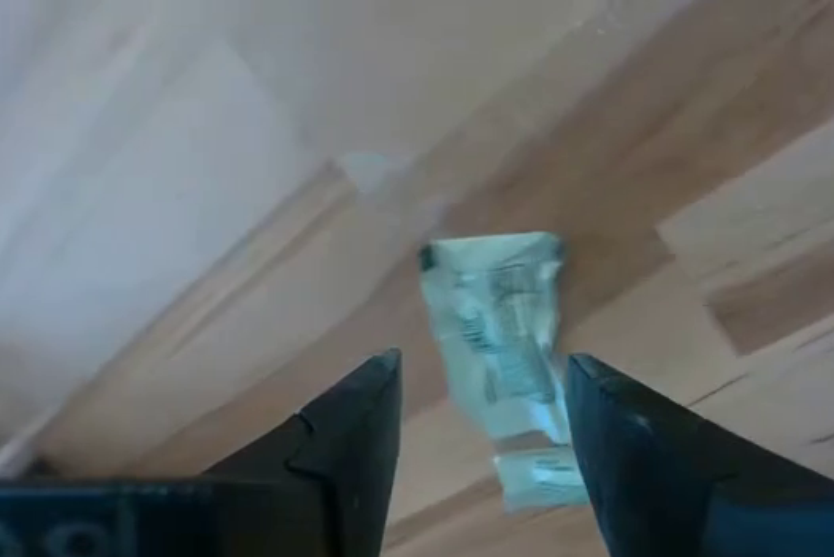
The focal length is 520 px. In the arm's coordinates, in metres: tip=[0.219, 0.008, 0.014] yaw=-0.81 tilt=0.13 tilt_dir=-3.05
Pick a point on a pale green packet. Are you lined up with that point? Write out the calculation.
Pale green packet: at (489, 280)
Where the gripper would land: (492, 330)
Offset right in the picture ≈ -0.001 m
Offset up in the picture ≈ 0.013 m
Picture right, in the arm's axes = (cos(yaw), sin(yaw)) = (cos(-0.81), sin(-0.81)) = (0.689, -0.724)
Picture up, in the arm's axes = (-sin(yaw), cos(yaw)) = (0.724, 0.689)
Move = offset right × picture right + offset up × picture up = -0.001 × (0.689, -0.724) + 0.013 × (0.724, 0.689) = (0.009, 0.010) m
New position = tip + move = (0.219, 0.008) + (0.009, 0.010) = (0.228, 0.018) m
Distance to move = √(0.009² + 0.010²) = 0.013 m
Lined up (within 0.02 m)? 0.013 < 0.02, so yes
